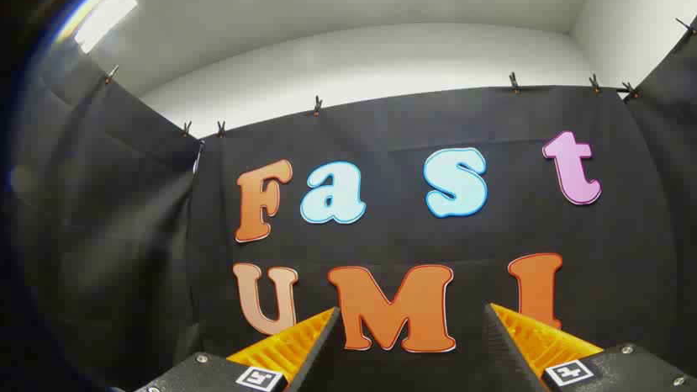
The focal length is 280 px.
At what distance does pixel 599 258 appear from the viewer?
19.56 inches

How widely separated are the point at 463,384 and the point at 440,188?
66.6cm

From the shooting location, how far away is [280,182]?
100.2 cm

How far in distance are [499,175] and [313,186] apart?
1.964ft

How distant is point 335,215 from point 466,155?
0.453 m

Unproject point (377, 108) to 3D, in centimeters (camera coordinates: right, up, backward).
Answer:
(9.6, 36.6, -95.4)

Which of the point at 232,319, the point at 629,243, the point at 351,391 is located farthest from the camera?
the point at 232,319

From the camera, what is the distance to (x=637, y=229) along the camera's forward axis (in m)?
0.461

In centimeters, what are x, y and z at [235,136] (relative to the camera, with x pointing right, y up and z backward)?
(-55.3, 31.6, -122.4)

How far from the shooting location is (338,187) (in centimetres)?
89.2

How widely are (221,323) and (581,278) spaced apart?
4.097 feet

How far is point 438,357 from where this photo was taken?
1.943ft

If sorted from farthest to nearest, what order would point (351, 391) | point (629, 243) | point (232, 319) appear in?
point (232, 319), point (351, 391), point (629, 243)

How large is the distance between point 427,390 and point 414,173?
2.454 ft

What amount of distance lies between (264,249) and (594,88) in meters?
1.420

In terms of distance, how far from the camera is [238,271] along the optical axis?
0.948 m

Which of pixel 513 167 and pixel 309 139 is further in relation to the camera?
pixel 309 139

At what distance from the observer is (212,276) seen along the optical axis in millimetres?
992

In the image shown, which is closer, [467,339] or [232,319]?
[467,339]

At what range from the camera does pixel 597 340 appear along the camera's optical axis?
1.353 ft

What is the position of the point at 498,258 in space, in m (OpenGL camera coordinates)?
(0.386, -0.192, -0.625)

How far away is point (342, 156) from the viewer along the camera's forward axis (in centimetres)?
93.1

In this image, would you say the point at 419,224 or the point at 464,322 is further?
the point at 419,224
